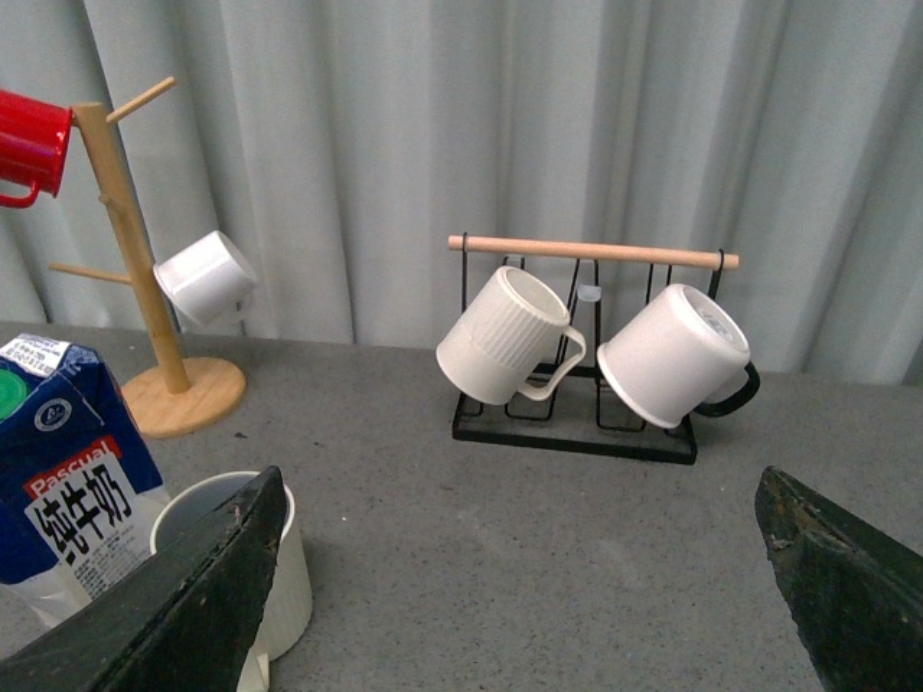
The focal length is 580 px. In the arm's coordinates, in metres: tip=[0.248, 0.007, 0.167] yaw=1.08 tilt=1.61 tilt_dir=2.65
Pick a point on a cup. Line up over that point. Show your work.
Cup: pixel (517, 317)
Going straight down, the gripper lands: below the picture
Offset right in the picture ≈ 0.031 m
Offset up in the picture ≈ 0.337 m
Picture right, in the arm's axes = (cos(yaw), sin(yaw)) = (cos(1.08), sin(1.08)) = (0.471, 0.882)
Picture up, in the arm's axes = (-sin(yaw), cos(yaw)) = (-0.882, 0.471)
Move = offset right × picture right + offset up × picture up = 0.031 × (0.471, 0.882) + 0.337 × (-0.882, 0.471) = (-0.283, 0.186) m
Goal = tip + move = (0.248, 0.007) + (-0.283, 0.186) = (-0.035, 0.193) m
Length of the move = √((-0.283)² + 0.186²) = 0.339 m
Lined up already (within 0.02 m)? 0.339 ≥ 0.02, so no
